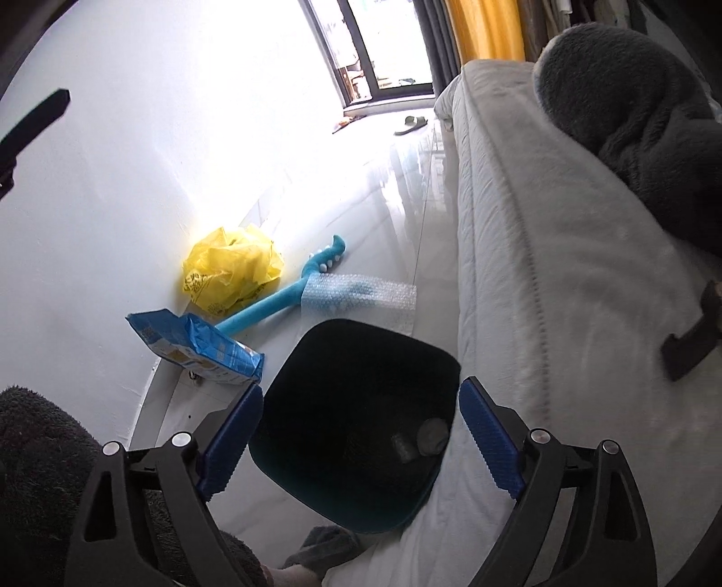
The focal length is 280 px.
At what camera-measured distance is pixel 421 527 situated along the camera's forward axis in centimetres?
16.6

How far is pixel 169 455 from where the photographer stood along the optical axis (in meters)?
0.056

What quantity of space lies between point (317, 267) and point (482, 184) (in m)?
0.611

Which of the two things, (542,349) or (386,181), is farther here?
(386,181)

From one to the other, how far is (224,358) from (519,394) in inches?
23.97

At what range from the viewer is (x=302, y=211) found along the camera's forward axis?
109.9 cm

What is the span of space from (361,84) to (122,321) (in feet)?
7.307

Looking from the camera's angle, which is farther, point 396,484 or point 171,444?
point 396,484

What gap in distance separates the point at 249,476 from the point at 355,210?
0.919 meters

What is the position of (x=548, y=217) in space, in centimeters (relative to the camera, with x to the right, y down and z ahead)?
(13.5, -6.2, 15.9)

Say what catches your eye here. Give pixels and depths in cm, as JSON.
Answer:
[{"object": "bin", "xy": [352, 407], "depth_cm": 50.6}, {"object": "blue toy", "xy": [280, 298], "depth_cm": 75.6}, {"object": "blue packet", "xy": [199, 343], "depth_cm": 49.9}, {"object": "yellow bag", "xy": [230, 271], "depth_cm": 77.6}]

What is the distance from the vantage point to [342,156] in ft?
4.358

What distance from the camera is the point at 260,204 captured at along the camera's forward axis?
1122 millimetres

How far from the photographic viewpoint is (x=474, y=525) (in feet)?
0.306

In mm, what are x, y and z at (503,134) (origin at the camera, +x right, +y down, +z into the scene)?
(171, -203, 254)

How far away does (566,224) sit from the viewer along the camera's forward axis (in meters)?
0.148

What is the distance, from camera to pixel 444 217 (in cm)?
83.1
